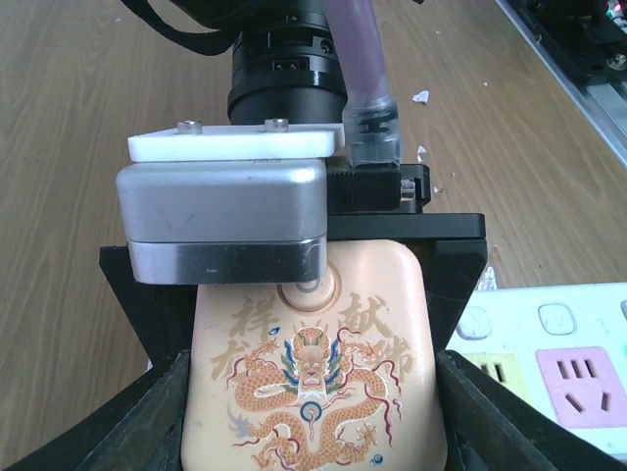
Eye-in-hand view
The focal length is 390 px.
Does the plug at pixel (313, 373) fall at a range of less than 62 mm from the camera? Nope.
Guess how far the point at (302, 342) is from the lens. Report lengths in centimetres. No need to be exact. 9 cm.
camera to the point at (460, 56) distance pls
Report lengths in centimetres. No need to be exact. 35 cm.
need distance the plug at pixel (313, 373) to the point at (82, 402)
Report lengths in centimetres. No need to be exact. 18 cm.
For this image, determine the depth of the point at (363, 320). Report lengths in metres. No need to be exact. 0.09 m.
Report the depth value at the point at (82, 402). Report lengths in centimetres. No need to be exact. 20 cm.
